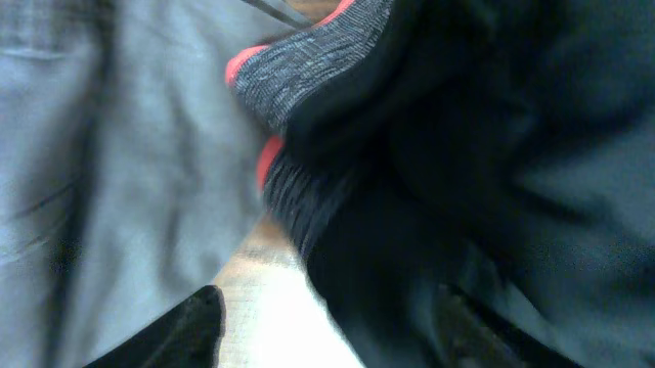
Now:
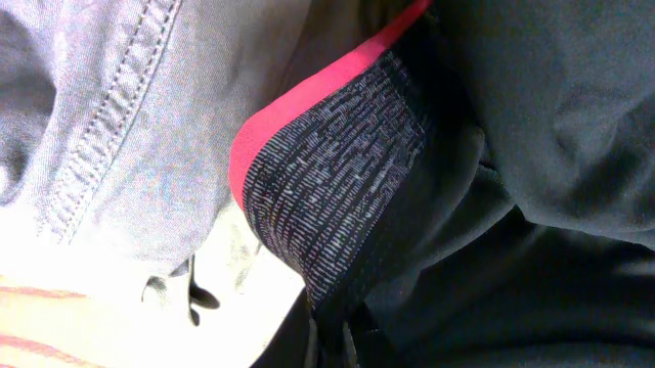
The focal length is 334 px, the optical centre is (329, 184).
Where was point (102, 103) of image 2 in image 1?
out of view
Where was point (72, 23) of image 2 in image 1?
out of view
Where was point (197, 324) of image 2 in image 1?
out of view
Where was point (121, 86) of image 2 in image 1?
out of view
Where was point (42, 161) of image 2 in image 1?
out of view
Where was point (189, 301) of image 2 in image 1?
out of view
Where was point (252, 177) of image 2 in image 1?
moved
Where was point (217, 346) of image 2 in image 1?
out of view
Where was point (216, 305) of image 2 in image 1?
out of view
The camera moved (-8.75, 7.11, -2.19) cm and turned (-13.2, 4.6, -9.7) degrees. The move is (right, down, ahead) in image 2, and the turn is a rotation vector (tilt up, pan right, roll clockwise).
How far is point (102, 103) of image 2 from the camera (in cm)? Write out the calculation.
Match in image 1: out of view, so can't triangulate
Depth ~ 9.9 cm
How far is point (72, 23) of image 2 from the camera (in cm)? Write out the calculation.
Match in image 1: out of view, so can't triangulate
Depth ~ 9.9 cm
